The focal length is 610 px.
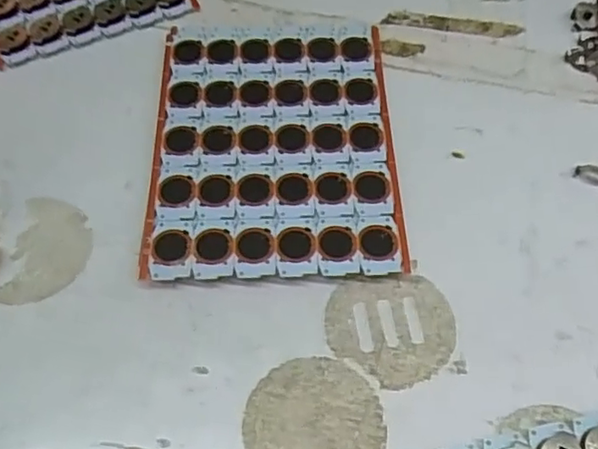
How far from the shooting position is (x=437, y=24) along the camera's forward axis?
357 mm

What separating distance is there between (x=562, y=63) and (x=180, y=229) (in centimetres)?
23.0

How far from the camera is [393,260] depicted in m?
0.267

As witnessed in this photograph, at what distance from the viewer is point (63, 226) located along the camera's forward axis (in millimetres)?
281

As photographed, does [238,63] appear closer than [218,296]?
No

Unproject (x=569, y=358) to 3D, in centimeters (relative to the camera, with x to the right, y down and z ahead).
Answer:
(11.3, 5.6, 25.3)

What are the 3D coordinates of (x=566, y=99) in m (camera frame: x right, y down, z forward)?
(0.143, -0.067, 0.327)

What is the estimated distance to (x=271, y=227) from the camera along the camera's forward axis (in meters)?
0.275

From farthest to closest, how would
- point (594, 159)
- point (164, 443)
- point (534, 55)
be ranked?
point (534, 55) > point (594, 159) > point (164, 443)

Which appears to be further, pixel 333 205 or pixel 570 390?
pixel 333 205

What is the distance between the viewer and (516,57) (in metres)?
0.344

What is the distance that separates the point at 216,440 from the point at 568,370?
14.6 cm

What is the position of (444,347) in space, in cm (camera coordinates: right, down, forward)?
(6.1, 5.1, 25.4)

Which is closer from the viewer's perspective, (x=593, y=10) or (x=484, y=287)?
(x=484, y=287)

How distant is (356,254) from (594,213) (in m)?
0.118

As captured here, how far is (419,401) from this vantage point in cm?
24.3

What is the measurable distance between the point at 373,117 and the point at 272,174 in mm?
61

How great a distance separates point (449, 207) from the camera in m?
0.291

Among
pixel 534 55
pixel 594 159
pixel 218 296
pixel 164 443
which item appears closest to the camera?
pixel 164 443

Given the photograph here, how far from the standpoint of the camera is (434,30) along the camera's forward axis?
355 millimetres

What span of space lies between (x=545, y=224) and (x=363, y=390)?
0.389 feet

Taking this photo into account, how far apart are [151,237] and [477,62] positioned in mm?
204

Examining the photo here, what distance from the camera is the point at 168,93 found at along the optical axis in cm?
31.7
